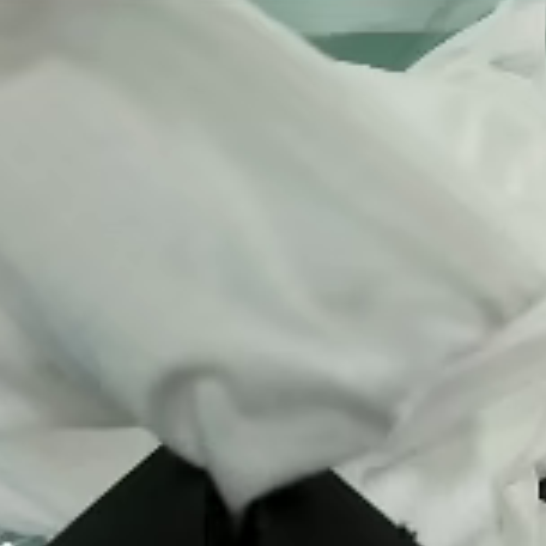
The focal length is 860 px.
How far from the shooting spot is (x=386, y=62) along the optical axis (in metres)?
0.332

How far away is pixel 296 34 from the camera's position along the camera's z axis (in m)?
0.295

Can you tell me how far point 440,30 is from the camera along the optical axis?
0.357m

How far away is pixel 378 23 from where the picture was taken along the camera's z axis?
32.7 centimetres

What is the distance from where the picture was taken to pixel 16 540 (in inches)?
9.32

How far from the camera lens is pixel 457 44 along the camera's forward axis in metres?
0.360

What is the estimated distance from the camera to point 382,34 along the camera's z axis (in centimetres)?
32.9
